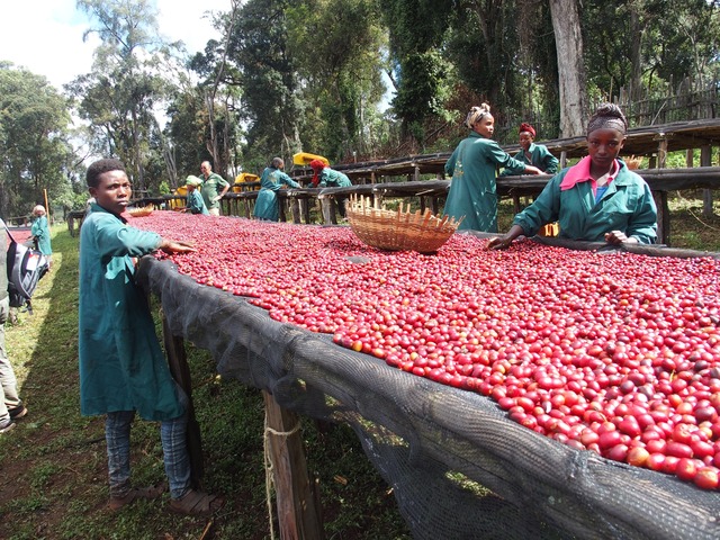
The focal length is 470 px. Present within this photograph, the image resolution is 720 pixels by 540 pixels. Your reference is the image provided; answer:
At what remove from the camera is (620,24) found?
23.2 meters

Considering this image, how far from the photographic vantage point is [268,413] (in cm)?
201

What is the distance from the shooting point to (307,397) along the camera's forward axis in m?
1.46

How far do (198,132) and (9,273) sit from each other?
33.6 meters

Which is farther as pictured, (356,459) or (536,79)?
(536,79)

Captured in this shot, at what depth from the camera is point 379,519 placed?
8.70ft

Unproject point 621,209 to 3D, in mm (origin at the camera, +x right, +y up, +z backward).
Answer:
(1577, 363, -2812)

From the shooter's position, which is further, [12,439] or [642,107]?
[642,107]

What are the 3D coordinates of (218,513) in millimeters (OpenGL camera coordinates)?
(-856, -1476, -2826)

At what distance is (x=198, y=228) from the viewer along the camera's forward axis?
17.9 ft

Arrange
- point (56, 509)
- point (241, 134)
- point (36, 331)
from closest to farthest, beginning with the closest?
point (56, 509), point (36, 331), point (241, 134)

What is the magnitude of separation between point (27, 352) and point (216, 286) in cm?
558

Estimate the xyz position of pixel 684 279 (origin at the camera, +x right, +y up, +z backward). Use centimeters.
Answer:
(136, -4, -195)

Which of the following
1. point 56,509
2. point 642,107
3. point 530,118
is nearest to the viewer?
point 56,509

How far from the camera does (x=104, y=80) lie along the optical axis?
3722cm

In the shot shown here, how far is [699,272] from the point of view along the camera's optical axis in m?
2.08

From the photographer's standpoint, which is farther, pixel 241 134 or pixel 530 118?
pixel 241 134

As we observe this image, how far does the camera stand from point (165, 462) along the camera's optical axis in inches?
110

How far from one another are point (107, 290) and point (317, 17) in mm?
23054

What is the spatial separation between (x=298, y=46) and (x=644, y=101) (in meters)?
16.1

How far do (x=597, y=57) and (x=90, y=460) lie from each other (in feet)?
99.1

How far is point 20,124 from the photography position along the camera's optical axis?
40469 millimetres

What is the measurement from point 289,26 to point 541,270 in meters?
27.1
